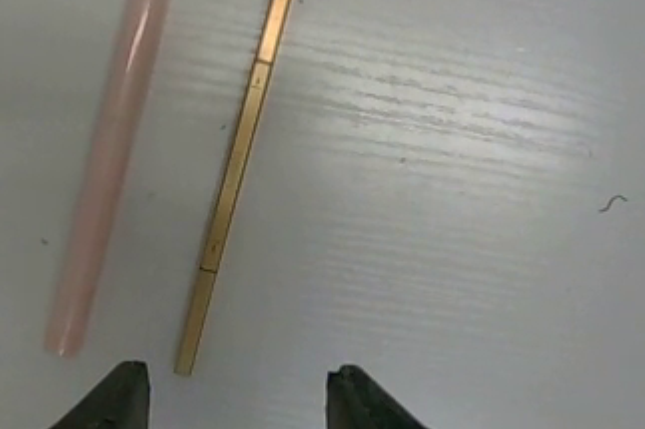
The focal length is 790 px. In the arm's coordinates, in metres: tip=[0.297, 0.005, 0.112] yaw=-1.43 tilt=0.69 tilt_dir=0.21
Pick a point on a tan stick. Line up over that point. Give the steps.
Tan stick: pixel (240, 158)
Where the gripper would land: (258, 261)
Gap right in the image ≈ -0.006 m
Gap up in the image ≈ 0.035 m
Image right, in the arm's axes = (cos(yaw), sin(yaw)) = (cos(-1.43), sin(-1.43)) = (0.140, -0.990)
Image up, in the arm's axes = (-sin(yaw), cos(yaw)) = (0.990, 0.140)
Move = gap right × image right + gap up × image up = -0.006 × (0.140, -0.990) + 0.035 × (0.990, 0.140) = (0.034, 0.011) m
New position = tip + move = (0.297, 0.005) + (0.034, 0.011) = (0.331, 0.016) m
Length of the move = √(0.034² + 0.011²) = 0.036 m
Already lined up (within 0.02 m)? 0.036 ≥ 0.02, so no
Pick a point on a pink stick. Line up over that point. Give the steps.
Pink stick: pixel (108, 170)
Where the gripper would land: (258, 261)
Gap right in the image ≈ -0.052 m
Gap up in the image ≈ 0.032 m
Image right, in the arm's axes = (cos(yaw), sin(yaw)) = (cos(-1.43), sin(-1.43)) = (0.140, -0.990)
Image up, in the arm's axes = (-sin(yaw), cos(yaw)) = (0.990, 0.140)
Move = gap right × image right + gap up × image up = -0.052 × (0.140, -0.990) + 0.032 × (0.990, 0.140) = (0.024, 0.056) m
New position = tip + move = (0.297, 0.005) + (0.024, 0.056) = (0.321, 0.061) m
Length of the move = √(0.024² + 0.056²) = 0.061 m
Already lined up (within 0.02 m)? 0.061 ≥ 0.02, so no
